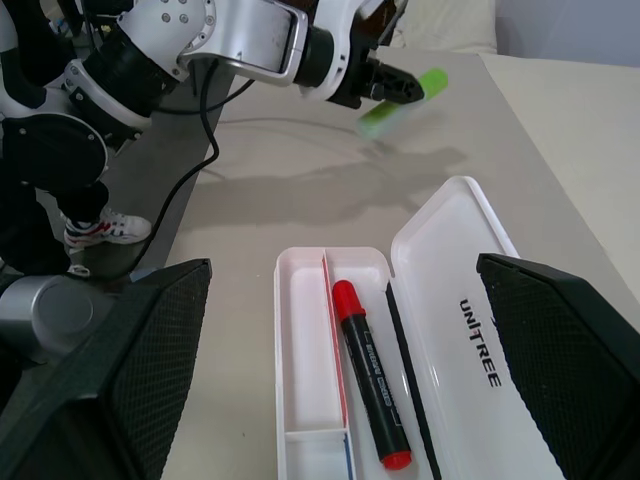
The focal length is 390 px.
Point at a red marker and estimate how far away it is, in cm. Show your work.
Pixel: (368, 366)
Edges: (356, 379), (383, 370)
Size in the image = sqrt((383 - 356)^2 + (379 - 370)^2) = 28 px
Real size: about 1.8 cm
Depth = focal length * real size / size in the image = 390 * 1.8 / 28 = 25.1 cm
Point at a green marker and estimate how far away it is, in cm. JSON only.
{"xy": [433, 82], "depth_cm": 34.4}
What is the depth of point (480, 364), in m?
0.215
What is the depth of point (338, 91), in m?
0.319
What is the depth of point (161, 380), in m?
0.069
